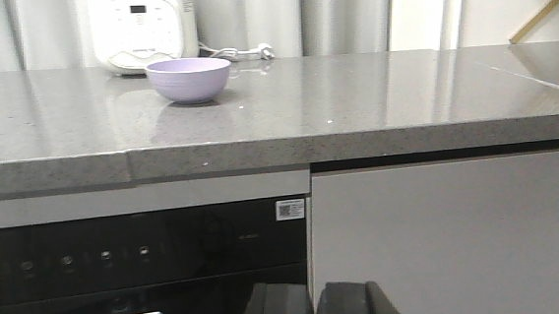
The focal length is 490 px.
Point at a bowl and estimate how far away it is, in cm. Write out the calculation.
Position in the image: (195, 79)
Endpoints: (150, 82), (227, 79)
Apparent size = √((227 - 150)² + (82 - 79)²) = 77 px
Actual size ≈ 11.6 cm
Distance = focal length · actual size / apparent size = 490 · 11.6 / 77 = 73.8 cm
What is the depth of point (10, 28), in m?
1.085
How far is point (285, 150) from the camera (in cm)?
63.5
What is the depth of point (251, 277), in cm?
70.8
